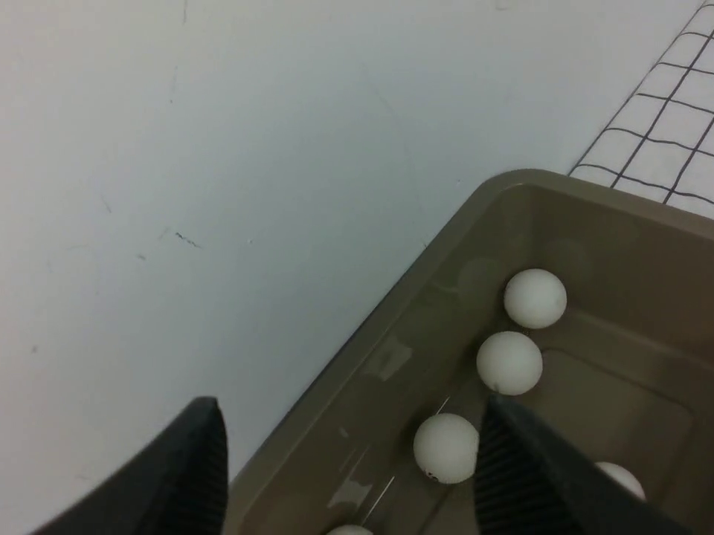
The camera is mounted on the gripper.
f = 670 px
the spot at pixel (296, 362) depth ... 35 cm.
